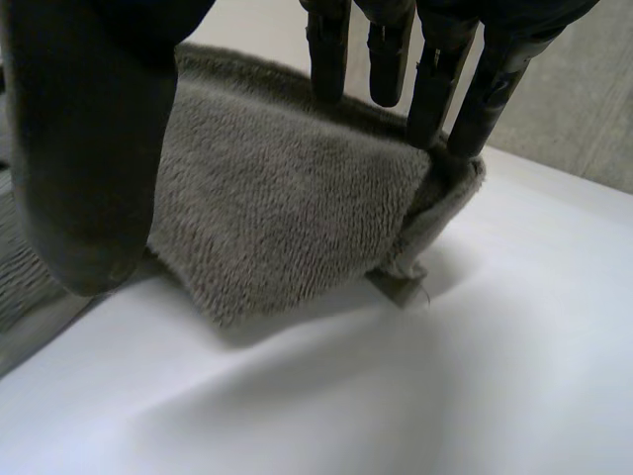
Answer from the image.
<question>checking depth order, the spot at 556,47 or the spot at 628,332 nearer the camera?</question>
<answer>The spot at 628,332 is closer to the camera.</answer>
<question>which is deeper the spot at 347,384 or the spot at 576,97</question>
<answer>The spot at 576,97, I'd say.</answer>
